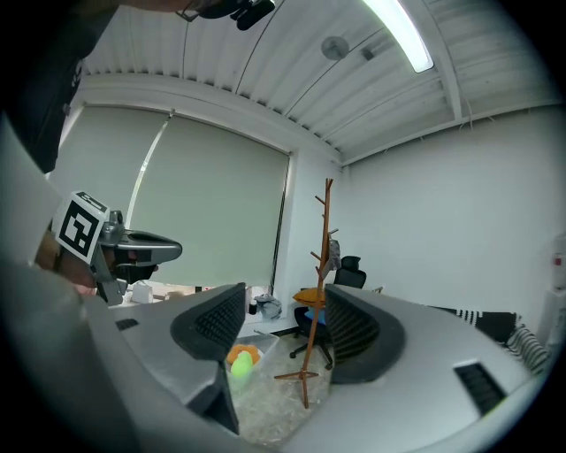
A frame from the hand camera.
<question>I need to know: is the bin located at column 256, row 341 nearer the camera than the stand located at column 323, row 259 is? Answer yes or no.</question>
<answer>no</answer>
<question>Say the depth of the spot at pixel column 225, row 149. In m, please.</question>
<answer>1.5 m</answer>
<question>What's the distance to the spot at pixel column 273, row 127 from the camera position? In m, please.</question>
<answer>1.6 m</answer>
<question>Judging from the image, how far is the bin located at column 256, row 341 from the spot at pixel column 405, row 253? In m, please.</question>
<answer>2.1 m</answer>
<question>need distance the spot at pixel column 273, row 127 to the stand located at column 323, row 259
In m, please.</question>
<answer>1.8 m</answer>
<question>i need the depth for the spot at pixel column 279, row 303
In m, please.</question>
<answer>1.5 m</answer>
